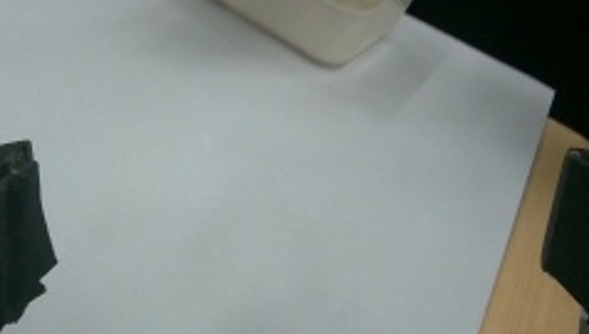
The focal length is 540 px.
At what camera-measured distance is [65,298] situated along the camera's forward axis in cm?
20.4

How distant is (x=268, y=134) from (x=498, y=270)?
5.90 inches

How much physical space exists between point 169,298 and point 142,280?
14 mm

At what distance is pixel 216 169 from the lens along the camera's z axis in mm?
286

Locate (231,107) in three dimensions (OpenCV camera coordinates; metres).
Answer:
(-0.040, -0.037, 0.331)

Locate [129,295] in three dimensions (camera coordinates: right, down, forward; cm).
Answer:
(-6.7, 5.2, 21.5)

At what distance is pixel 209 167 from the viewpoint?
28.6 centimetres

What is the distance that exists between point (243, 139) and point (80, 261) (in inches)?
4.88

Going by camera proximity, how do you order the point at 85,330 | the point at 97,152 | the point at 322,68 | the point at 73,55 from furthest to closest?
1. the point at 322,68
2. the point at 73,55
3. the point at 97,152
4. the point at 85,330

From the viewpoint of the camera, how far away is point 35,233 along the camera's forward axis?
0.259ft

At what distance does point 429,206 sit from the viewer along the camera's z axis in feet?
1.075

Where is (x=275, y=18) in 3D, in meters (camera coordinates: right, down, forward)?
(-0.015, -0.111, 0.398)

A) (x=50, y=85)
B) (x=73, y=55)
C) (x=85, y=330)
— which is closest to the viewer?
(x=85, y=330)

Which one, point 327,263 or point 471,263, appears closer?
point 327,263

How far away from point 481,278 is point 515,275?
0.175ft

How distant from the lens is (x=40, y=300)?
0.199 metres

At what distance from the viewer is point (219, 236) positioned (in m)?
0.254

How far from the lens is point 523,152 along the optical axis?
0.417 m

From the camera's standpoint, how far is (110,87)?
0.995 feet

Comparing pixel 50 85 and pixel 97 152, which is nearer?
pixel 97 152

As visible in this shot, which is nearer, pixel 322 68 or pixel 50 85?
pixel 50 85

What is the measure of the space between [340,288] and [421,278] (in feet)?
0.163
